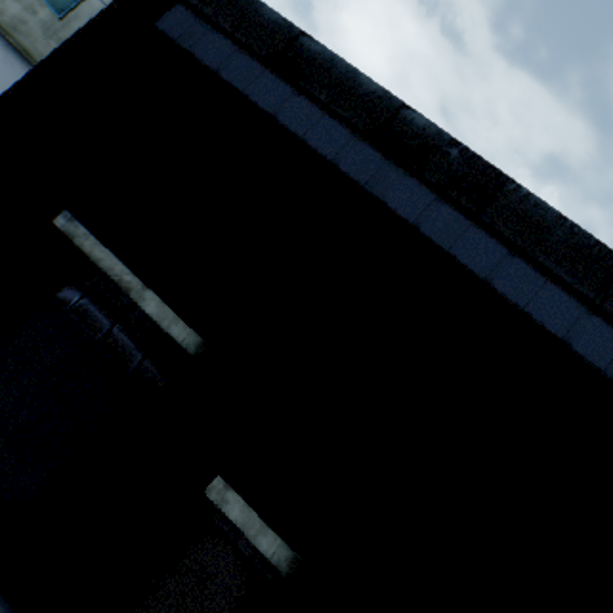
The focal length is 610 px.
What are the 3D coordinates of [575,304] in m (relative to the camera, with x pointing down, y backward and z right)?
(-0.03, -5.17, 2.48)

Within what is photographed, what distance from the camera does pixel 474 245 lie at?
558 cm

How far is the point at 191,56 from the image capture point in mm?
7083

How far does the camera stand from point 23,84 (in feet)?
30.9

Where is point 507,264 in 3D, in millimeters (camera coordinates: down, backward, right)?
(-408, -5442, 1919)

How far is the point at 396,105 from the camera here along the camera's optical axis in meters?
7.77

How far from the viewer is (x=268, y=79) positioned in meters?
6.71

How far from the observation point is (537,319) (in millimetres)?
5225

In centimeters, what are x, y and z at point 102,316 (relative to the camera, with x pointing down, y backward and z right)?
(9, -856, -248)

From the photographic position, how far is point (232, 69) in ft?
22.5

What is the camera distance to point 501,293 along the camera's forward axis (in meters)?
5.38

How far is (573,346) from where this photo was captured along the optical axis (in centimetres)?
507
